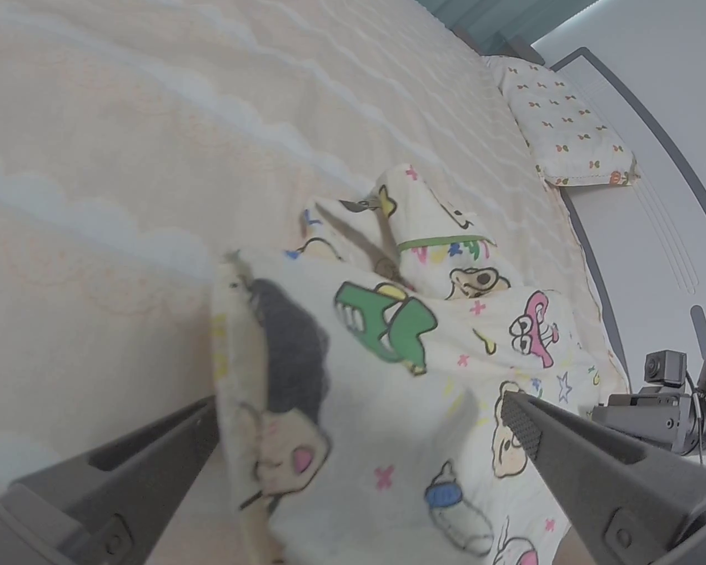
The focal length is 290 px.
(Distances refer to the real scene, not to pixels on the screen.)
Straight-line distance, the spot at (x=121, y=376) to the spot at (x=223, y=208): 7.2cm.
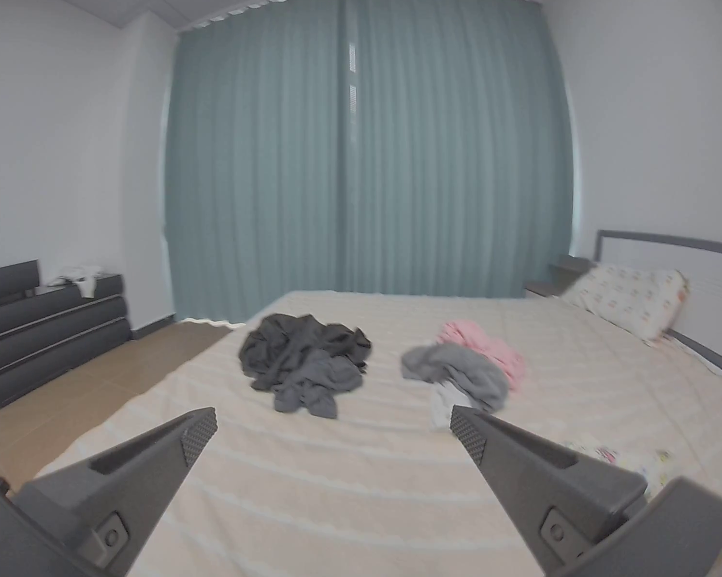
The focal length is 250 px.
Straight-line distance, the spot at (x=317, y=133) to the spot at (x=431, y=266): 122.5cm.
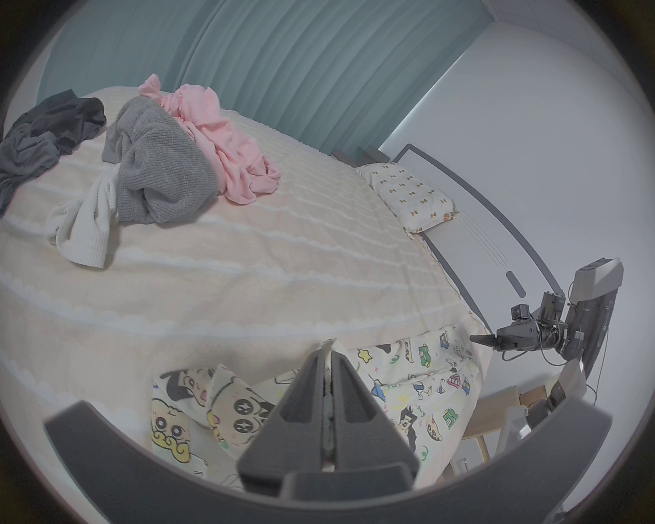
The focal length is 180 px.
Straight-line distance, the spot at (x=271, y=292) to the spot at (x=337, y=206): 38.2cm.
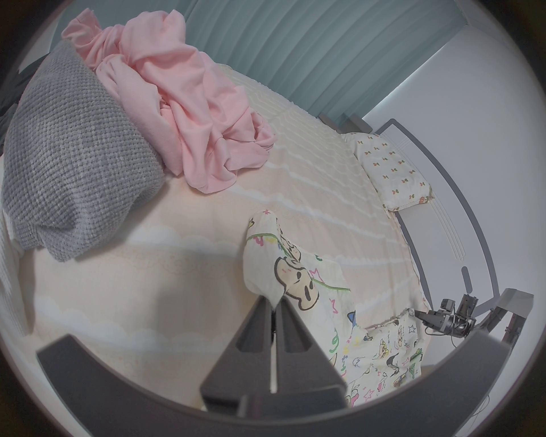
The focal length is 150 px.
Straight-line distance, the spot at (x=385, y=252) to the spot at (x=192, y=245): 46.8cm.
